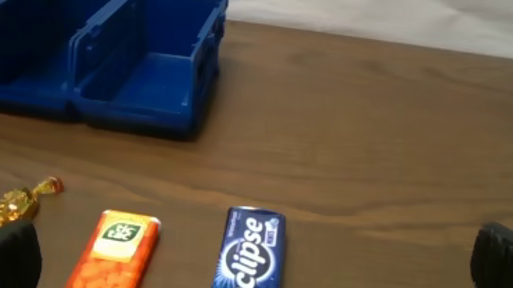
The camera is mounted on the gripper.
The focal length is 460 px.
Input: Keeping the gold wrapped sweet where it is, which way must the blue pack at 247,266 be moved to reach it, right or left?
[A] right
[B] left
Output: B
Input: Would a person carrying the gold wrapped sweet over to the loose orange pack at 112,262 have to move it toward the right or the left side of the photo?
[A] right
[B] left
Output: A
Input: Picture the gripper moving 0.096 m forward the way it points: would its fingertips end up past the gold wrapped sweet?
[A] No
[B] Yes
Output: A
Input: If the gripper travels 0.2 m the way it's pointing, do its fingertips pass the point level with the blue pack at 247,266?
[A] No
[B] Yes
Output: B
Input: Retreating from the blue pack at 247,266: gripper down or up in the image?
[A] down
[B] up
Output: B
